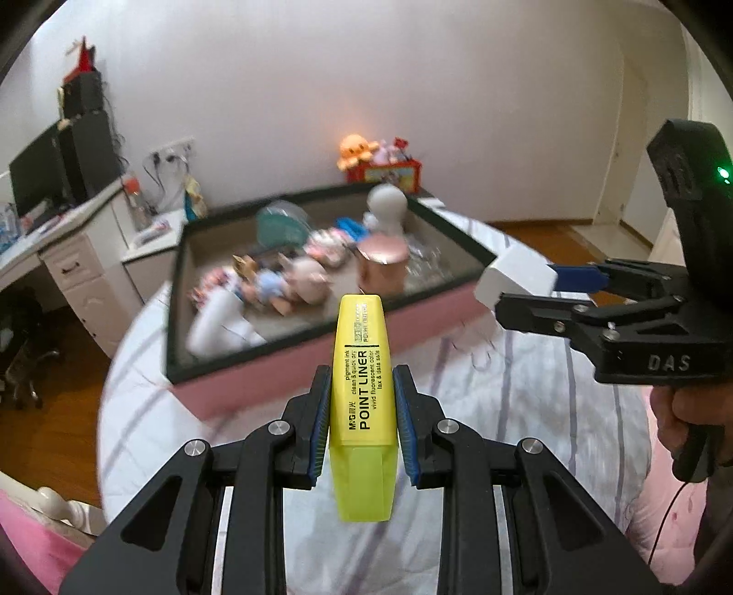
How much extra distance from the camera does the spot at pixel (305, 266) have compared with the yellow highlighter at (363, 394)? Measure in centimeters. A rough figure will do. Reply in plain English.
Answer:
The spot at pixel (305, 266) is more remote from the camera than the yellow highlighter at (363, 394) by 14 cm.
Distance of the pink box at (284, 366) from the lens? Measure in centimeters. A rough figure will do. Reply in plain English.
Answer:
The z-distance from the camera to the pink box at (284, 366) is 18 cm.
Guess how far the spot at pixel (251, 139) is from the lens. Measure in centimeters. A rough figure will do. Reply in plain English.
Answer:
The spot at pixel (251, 139) lies at roughly 109 cm from the camera.
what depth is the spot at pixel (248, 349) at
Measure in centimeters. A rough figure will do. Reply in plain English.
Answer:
Measured from the camera, the spot at pixel (248, 349) is 16 cm away.
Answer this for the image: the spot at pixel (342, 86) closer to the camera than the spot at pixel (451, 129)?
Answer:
yes
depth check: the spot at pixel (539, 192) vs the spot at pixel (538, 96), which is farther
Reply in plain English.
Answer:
Given the spot at pixel (539, 192) and the spot at pixel (538, 96), the farther one from the lens is the spot at pixel (539, 192).
